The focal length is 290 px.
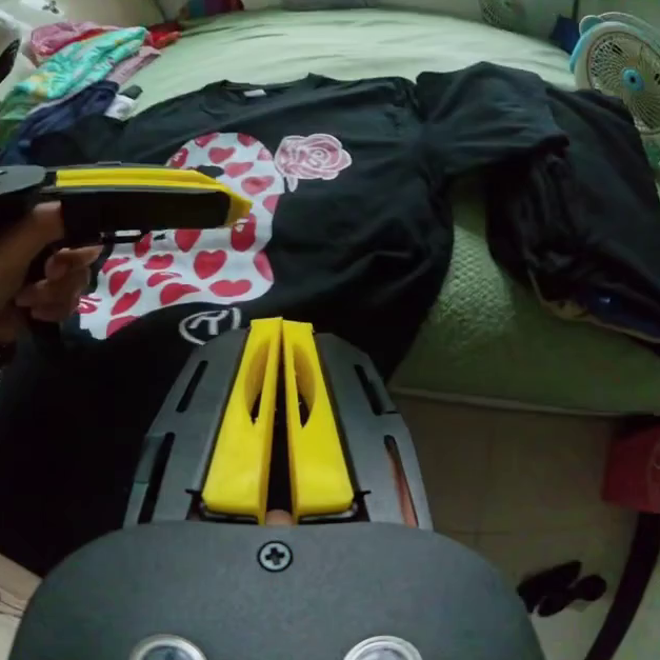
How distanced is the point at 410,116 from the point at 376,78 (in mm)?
112

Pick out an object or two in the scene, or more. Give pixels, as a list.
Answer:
- small fan (634, 79)

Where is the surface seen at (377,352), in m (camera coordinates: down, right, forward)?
(0.017, 0.039, 0.239)

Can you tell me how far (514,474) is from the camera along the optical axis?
54.4 centimetres

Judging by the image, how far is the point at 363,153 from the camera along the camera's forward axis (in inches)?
11.63

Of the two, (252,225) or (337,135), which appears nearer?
(252,225)

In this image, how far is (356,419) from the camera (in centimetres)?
7.9

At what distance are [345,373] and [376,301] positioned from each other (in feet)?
0.497

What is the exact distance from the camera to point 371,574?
43 millimetres

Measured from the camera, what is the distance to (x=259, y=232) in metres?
0.260

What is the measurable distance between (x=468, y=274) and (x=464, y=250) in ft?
0.074

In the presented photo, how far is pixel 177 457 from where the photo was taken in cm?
6.1

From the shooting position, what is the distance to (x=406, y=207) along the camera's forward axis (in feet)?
0.846

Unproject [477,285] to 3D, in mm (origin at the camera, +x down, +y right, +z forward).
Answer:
(-37, 124, 232)

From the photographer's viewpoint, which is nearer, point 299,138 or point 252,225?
point 252,225

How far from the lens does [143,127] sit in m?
0.353

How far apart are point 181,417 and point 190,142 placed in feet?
1.328

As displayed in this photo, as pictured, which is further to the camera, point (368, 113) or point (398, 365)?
point (368, 113)
